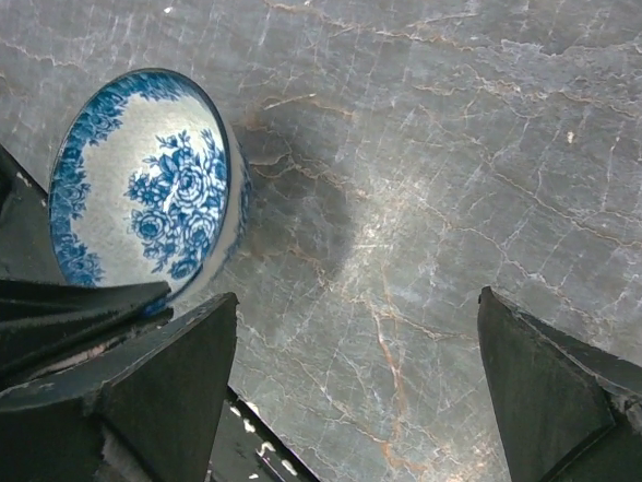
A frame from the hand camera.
Operator: How far must the fingertips go to be at the blue-and-white bowl at [150, 192]?
Options: 7 inches | 4 inches
Robot: 7 inches
